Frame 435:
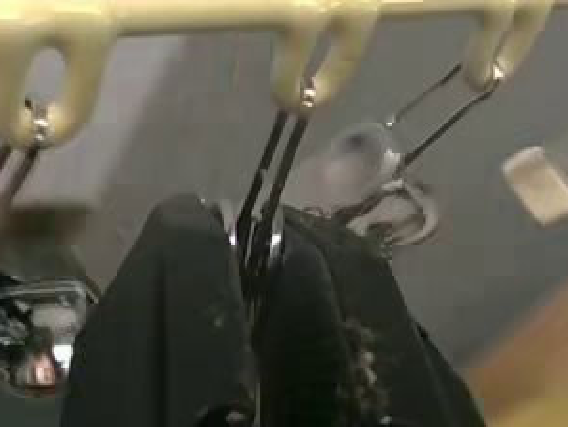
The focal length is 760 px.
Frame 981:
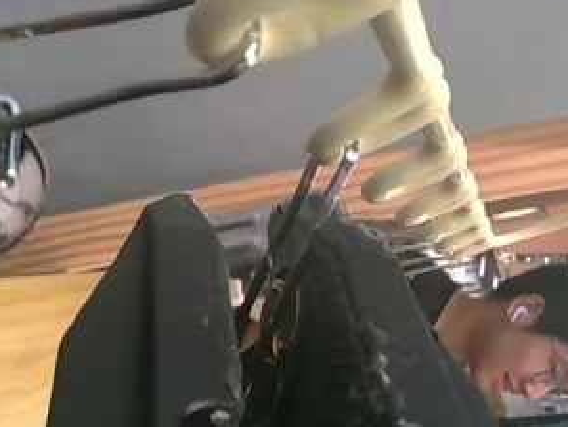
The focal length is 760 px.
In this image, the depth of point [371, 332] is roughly 2.8 inches.
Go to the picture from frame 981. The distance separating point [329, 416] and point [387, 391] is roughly 0.3 inches.
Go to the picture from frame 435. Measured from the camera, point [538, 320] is 22.5 inches away.
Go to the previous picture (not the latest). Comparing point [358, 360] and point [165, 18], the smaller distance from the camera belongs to point [358, 360].
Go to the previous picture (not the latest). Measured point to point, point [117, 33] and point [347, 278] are 1.6 inches apart.
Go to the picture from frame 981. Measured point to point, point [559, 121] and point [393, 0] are 16.4 inches apart.
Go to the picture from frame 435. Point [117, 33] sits 3.6 inches from the camera.
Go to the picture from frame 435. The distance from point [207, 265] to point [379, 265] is 0.8 inches.
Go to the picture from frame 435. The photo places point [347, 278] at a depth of 3.2 inches.
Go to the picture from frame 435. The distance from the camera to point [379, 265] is 3.3 inches.
